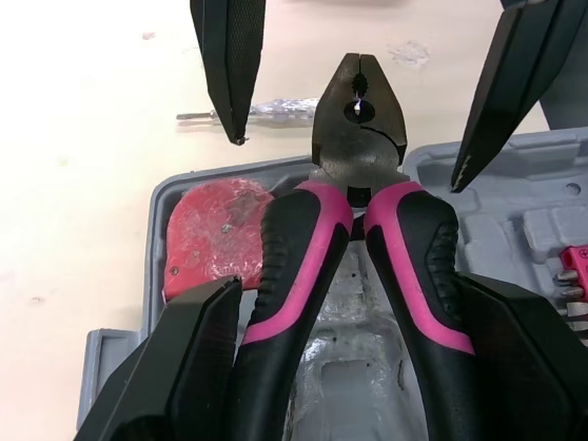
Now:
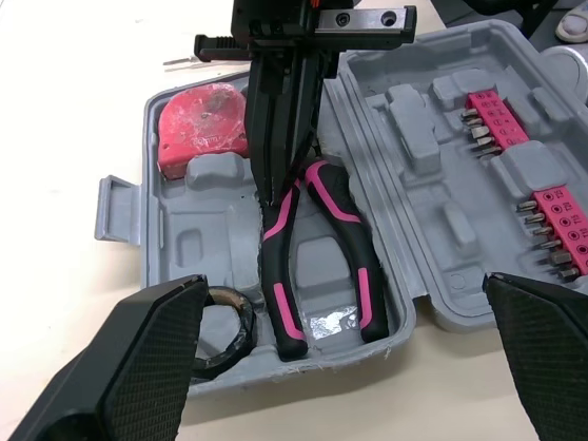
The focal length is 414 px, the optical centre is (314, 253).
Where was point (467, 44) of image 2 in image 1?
[572, 155]
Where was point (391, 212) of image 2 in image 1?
hidden
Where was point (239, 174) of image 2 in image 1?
hidden
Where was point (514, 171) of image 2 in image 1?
out of view
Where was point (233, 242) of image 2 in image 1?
hidden
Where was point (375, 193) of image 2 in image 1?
hidden
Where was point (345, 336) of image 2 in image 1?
out of view
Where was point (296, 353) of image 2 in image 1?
out of view
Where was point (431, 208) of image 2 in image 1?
hidden
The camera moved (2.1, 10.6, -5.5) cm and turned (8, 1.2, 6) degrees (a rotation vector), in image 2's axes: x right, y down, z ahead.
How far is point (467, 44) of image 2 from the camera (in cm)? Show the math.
In image 1: (572, 155)
Lens distortion: too large to triangulate
Estimated depth ≈ 26.8 cm
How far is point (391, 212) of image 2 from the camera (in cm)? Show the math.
In image 1: hidden, so can't triangulate
Estimated depth ≈ 21.1 cm
